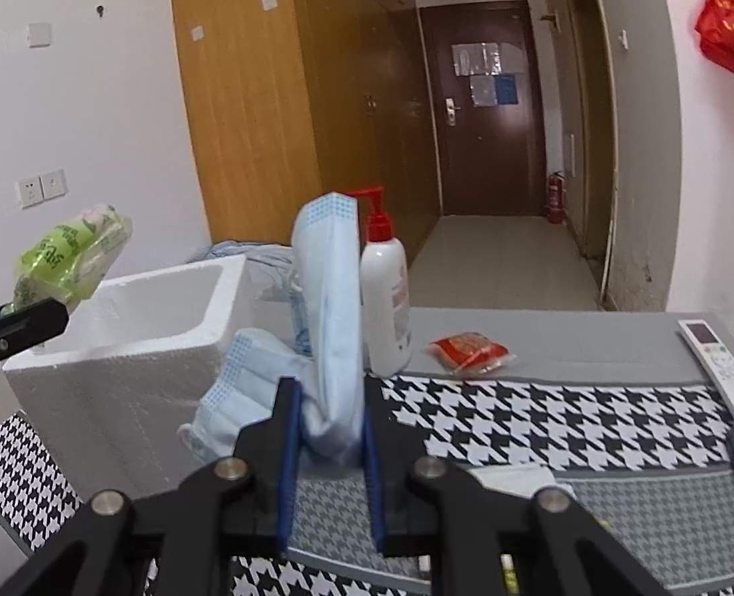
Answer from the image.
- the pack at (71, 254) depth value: 16 centimeters
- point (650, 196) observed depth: 126 centimeters
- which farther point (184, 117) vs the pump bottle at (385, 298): point (184, 117)
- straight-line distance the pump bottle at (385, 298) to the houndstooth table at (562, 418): 21 centimeters
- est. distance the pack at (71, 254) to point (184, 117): 166 centimeters
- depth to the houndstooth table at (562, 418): 35 centimeters
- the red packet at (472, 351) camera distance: 43 centimeters
